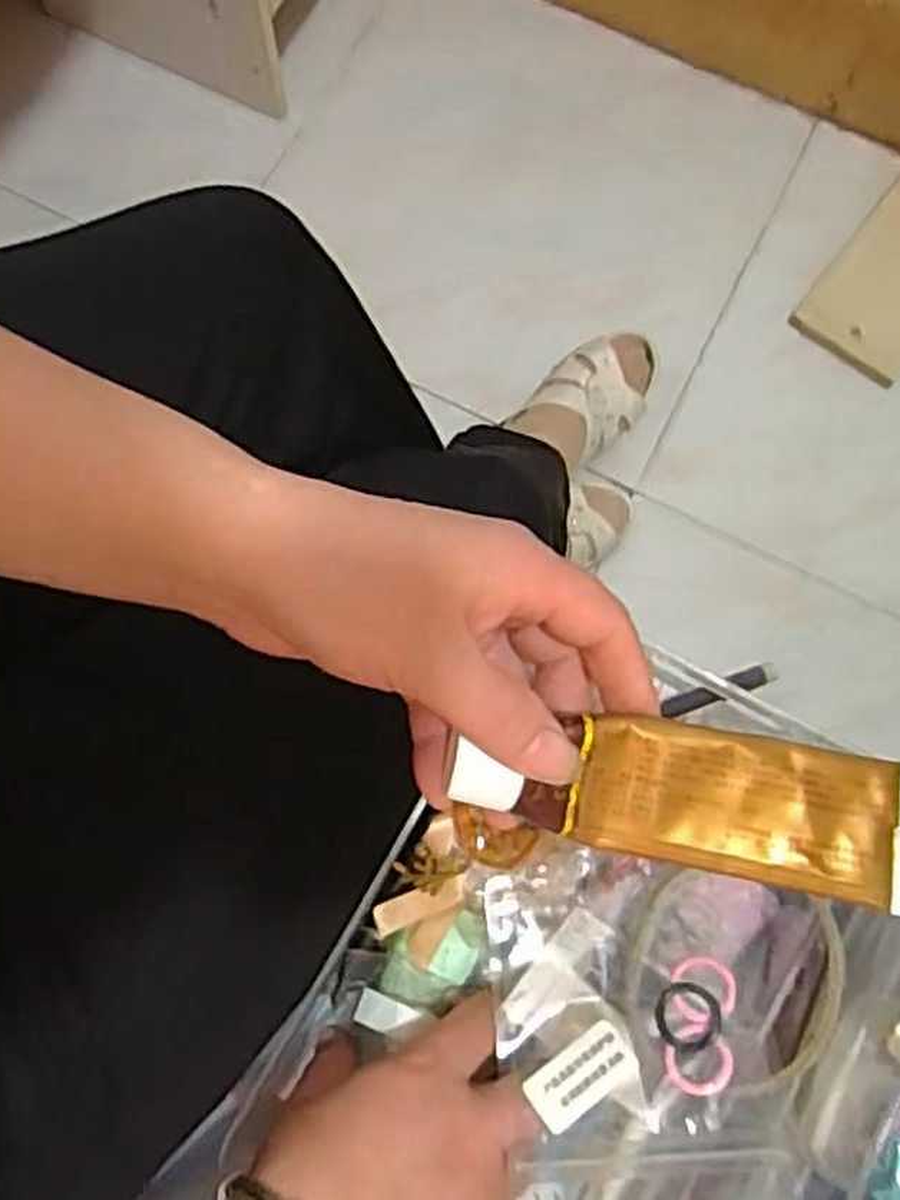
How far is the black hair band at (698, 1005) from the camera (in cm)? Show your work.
Opposite edges: (688, 981), (688, 1052)
Actual size ≈ 2.6 cm
Size in the image = 1052 - 981 = 71 px
Focal length ≈ 970 px
Distance from the camera = focal length * actual size / size in the image = 970 * 2.6 / 71 = 35.5 cm
